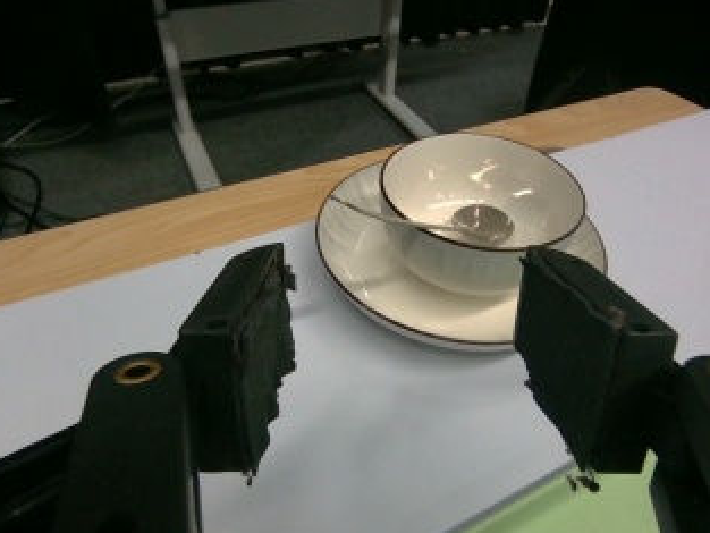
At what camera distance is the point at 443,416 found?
0.256m

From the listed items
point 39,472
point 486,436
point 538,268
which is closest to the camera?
point 39,472

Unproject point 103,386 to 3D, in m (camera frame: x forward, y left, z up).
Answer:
(0.066, 0.034, -0.016)

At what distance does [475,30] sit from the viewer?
239.1 centimetres

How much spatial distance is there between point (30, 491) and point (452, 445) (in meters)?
0.210

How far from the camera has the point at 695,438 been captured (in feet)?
0.202

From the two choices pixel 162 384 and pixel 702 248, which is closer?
pixel 162 384

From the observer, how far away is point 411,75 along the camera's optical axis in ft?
6.789

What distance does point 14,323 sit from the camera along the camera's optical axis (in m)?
0.291

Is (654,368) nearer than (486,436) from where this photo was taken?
Yes

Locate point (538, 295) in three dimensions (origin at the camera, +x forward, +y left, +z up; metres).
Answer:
(0.095, -0.036, -0.006)

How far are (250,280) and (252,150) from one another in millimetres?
1616

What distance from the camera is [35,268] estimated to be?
0.351 metres

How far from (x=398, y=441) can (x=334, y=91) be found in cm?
187.8

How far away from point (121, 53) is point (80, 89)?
482 millimetres

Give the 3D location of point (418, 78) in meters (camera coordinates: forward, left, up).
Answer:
(2.059, -0.266, 0.789)

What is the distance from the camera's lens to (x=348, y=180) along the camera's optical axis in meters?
0.350

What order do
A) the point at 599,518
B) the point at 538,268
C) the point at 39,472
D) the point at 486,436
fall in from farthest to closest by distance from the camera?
the point at 486,436, the point at 599,518, the point at 538,268, the point at 39,472

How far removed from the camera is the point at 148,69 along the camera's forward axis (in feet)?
6.255

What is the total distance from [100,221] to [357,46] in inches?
80.00

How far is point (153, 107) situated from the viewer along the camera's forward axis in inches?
72.43

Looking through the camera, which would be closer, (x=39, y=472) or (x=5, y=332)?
(x=39, y=472)

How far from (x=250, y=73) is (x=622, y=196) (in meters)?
1.929
